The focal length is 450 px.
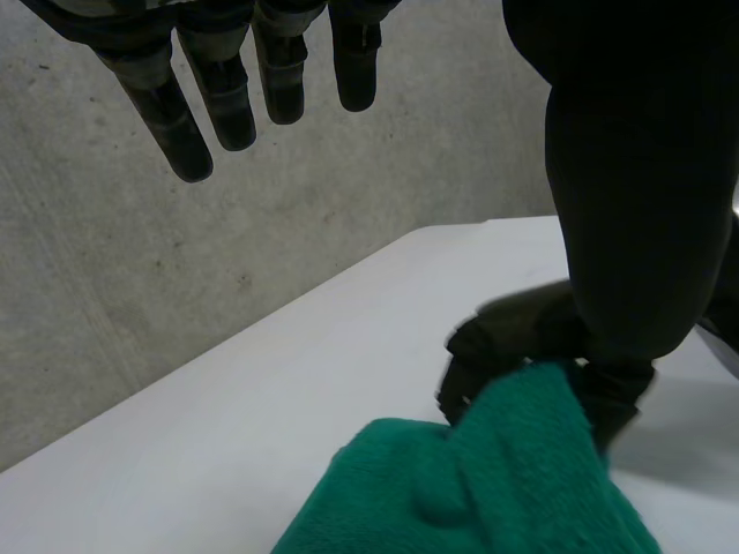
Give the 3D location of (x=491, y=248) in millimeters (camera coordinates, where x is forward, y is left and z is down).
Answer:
(734, -195, -52)

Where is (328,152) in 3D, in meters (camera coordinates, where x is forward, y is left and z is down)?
(0.849, 0.079, -0.240)

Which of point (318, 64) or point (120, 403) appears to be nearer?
point (120, 403)

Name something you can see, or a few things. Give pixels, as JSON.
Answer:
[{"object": "towel", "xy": [462, 498]}]

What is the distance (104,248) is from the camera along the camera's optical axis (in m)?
0.601

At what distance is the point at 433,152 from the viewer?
1.060 meters

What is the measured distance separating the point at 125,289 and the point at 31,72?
0.283 metres

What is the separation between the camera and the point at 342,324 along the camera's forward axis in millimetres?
631

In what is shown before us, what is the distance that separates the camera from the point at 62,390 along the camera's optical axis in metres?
0.575

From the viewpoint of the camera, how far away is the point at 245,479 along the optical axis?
38.0 cm

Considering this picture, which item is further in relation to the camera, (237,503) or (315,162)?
(315,162)

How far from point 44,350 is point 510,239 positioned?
0.682 meters

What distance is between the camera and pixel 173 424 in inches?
20.05

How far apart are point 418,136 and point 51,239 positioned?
0.735 meters

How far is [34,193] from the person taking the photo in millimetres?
546

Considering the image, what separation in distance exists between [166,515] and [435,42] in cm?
105.9

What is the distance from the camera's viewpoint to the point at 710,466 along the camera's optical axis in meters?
0.266
